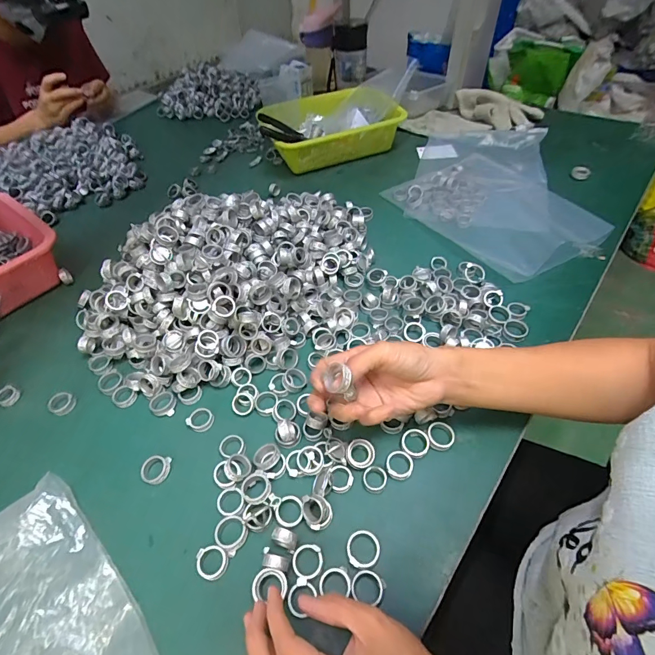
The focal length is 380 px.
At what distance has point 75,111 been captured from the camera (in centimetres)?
95.2

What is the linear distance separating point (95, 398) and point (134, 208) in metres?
0.47

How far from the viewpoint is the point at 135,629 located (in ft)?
0.99

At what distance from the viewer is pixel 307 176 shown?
749 mm

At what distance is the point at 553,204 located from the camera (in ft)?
1.99

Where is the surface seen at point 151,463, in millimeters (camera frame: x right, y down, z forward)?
(-178, 137, 387)

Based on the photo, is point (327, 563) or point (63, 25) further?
point (63, 25)

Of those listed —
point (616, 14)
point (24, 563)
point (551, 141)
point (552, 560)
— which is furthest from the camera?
point (616, 14)

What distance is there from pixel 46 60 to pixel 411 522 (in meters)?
1.30

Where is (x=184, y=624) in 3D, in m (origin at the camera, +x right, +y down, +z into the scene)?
(-0.114, 0.237, 0.305)

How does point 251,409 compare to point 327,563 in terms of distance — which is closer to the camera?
point 327,563

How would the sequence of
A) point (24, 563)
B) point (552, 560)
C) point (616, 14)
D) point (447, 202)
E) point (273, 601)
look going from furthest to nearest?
point (616, 14)
point (447, 202)
point (552, 560)
point (24, 563)
point (273, 601)

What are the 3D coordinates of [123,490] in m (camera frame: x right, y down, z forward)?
(-0.201, 0.161, 0.377)

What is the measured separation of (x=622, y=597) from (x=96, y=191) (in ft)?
2.93

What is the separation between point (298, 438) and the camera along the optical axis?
0.40 meters

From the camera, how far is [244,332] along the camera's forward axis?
46.7 cm

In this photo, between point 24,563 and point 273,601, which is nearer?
point 273,601

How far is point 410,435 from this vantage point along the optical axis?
394 mm

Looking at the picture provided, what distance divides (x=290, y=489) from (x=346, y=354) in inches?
5.61

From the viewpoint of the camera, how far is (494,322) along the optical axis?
47.3 cm

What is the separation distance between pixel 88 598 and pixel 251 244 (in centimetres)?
40.1

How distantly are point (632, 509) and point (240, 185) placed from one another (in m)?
0.78

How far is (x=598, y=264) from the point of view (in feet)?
1.77
